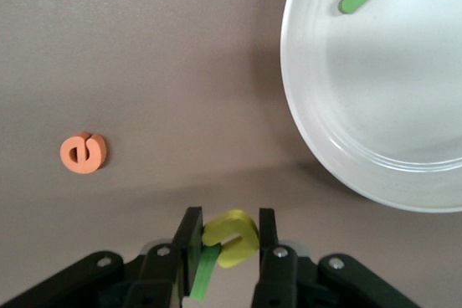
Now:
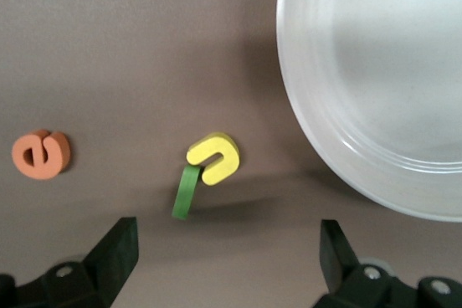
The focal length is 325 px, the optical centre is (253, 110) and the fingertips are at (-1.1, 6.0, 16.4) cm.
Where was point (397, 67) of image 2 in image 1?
[380, 82]
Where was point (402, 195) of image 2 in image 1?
[385, 190]
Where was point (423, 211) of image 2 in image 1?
[402, 203]
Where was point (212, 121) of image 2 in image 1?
[222, 122]
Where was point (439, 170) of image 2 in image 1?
[417, 169]
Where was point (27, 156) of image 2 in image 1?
[72, 154]
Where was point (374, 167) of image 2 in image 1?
[361, 166]
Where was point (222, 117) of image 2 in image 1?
[231, 118]
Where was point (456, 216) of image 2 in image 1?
[428, 208]
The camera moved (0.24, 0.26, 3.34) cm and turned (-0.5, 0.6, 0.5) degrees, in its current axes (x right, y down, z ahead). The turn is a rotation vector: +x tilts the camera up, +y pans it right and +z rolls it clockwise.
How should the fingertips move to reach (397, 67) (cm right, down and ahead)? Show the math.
Same point in image 1: (380, 82)
Lens distortion: small
Without the rotation = (380, 82) rotated by (0.5, -0.6, -0.5) degrees = (376, 78)
Parallax in x = 376 - 397 = -21 px
Pixels from centre = 376 - 253 = 123 px
Depth = (focal length · move right - pixels from centre · move ahead) / parallax = (325 · 0.24 - 123 · 3.34) / (-21) = (78 - 410.82) / (-21) = -332.82 / (-21) = 15.8 cm
Right of the camera = (x - centre x) · depth / focal length = (397 - 253) · 15.8 / 325 = 7.0 cm
Down from the camera = (y - centre y) · depth / focal length = (67 - 110) · 15.8 / 325 = -2.1 cm
From the fingertips = (right, down, depth) - fingertips = (7.0, -2.1, 15.8) - (-1.1, 6.0, 16.4) = (8.1, -8.1, -0.6) cm
Between the fingers? no
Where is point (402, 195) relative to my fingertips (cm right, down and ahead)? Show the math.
Same point in image 1: (385, 190)
Lens distortion: small
Without the rotation = (385, 190) rotated by (0.5, -0.6, -0.5) degrees = (381, 186)
Parallax in x = 381 - 402 = -21 px
Pixels from centre = 381 - 253 = 128 px
Depth = (focal length · move right - pixels from centre · move ahead) / parallax = (325 · 0.24 - 128 · 3.34) / (-21) = (78 - 427.52) / (-21) = -349.52 / (-21) = 16.6 cm
Right of the camera = (x - centre x) · depth / focal length = (402 - 253) · 16.6 / 325 = 7.6 cm
Down from the camera = (y - centre y) · depth / focal length = (195 - 110) · 16.6 / 325 = 4.3 cm
From the fingertips = (right, down, depth) - fingertips = (7.6, 4.3, 16.6) - (-1.1, 6.0, 16.4) = (8.7, -1.7, 0.2) cm
Between the fingers? no
